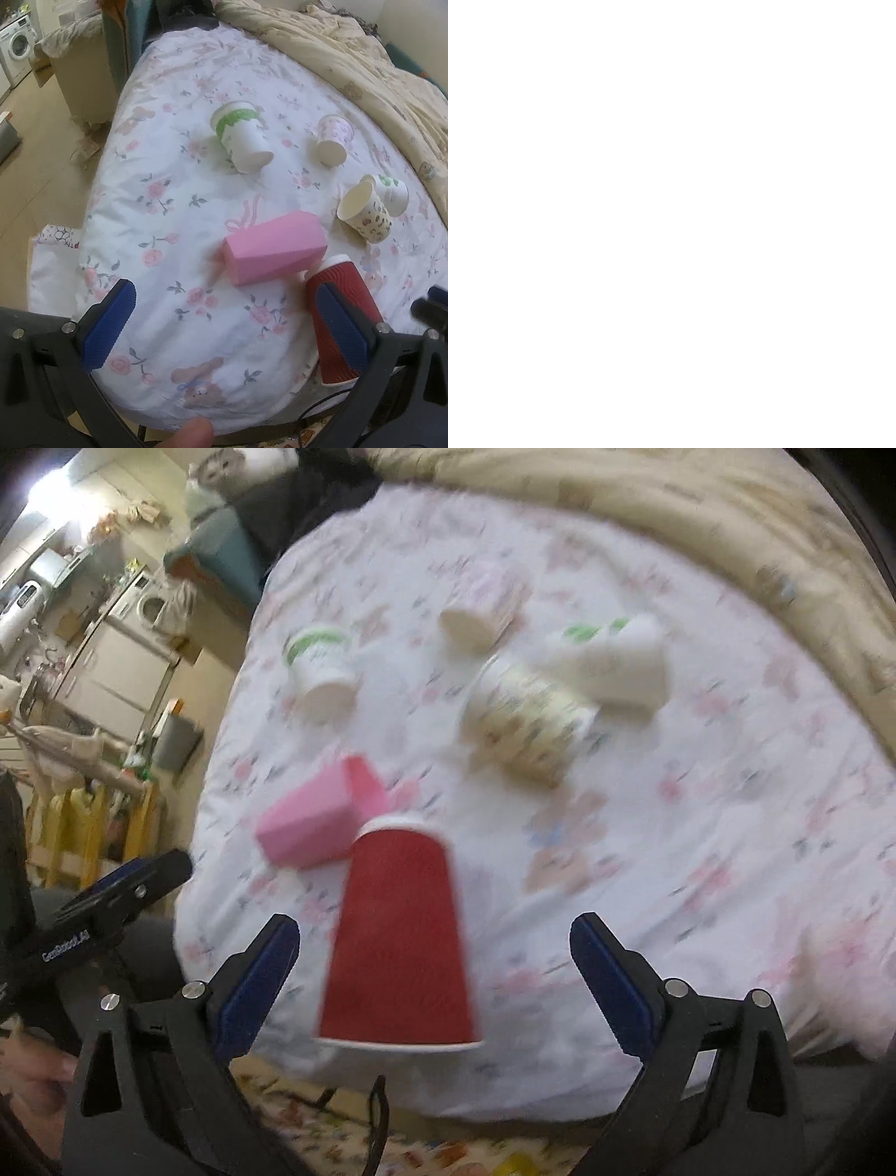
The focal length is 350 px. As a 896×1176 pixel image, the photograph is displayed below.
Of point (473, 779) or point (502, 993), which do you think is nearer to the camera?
point (502, 993)

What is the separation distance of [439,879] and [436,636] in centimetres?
24.6

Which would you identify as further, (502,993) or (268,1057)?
(268,1057)

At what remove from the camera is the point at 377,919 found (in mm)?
157

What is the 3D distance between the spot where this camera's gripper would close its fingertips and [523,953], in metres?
0.088

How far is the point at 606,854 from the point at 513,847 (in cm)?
6.1

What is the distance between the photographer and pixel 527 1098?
158 mm

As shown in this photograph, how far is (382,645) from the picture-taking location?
0.324 m

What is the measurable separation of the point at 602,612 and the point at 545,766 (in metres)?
0.195

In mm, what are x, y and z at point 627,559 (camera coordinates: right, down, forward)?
(204, -276, 243)

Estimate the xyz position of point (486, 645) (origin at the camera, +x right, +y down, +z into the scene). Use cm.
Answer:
(4.5, -15.0, 26.8)

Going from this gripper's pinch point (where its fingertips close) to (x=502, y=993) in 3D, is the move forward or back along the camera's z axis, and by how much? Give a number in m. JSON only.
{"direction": "forward", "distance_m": 0.050}

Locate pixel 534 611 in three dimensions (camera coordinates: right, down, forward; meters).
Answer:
(0.095, -0.202, 0.278)

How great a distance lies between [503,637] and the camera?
0.901 ft

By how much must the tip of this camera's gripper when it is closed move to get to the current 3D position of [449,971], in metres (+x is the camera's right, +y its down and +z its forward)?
(0.006, 0.033, 0.020)

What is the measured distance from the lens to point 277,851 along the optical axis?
9.21 inches

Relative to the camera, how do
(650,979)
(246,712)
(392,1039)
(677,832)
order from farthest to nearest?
(246,712), (677,832), (392,1039), (650,979)

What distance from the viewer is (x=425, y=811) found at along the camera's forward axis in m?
0.252

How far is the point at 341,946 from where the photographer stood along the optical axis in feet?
0.505

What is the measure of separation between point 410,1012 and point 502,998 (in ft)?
0.233

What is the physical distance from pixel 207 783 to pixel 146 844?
1296 millimetres

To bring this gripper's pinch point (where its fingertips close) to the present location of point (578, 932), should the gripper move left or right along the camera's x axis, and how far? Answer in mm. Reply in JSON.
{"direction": "right", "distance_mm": 47}

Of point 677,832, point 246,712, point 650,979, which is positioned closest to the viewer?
point 650,979

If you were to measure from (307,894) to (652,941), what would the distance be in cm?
24.3

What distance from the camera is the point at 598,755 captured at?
0.712 feet

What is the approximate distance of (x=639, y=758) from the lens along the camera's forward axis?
0.206 meters
